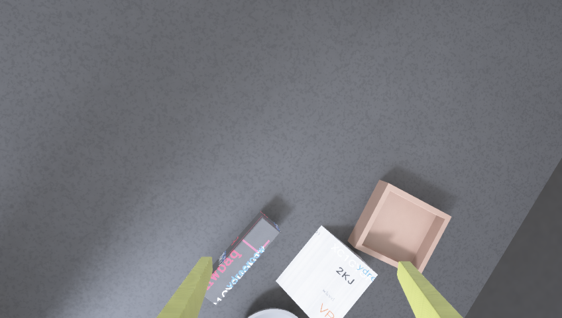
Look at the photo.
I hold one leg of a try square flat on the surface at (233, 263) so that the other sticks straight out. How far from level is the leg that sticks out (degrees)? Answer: 90°
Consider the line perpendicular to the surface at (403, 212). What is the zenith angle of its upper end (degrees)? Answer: 0°
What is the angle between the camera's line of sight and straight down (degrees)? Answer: 11°
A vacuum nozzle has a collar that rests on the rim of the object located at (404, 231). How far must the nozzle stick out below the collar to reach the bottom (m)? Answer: 0.014 meters
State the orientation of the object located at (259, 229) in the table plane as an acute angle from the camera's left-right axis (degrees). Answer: 48°
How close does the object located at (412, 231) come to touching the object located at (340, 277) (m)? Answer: 0.005 meters
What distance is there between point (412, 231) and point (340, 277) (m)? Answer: 0.101 meters
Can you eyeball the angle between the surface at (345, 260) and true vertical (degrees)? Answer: 52°
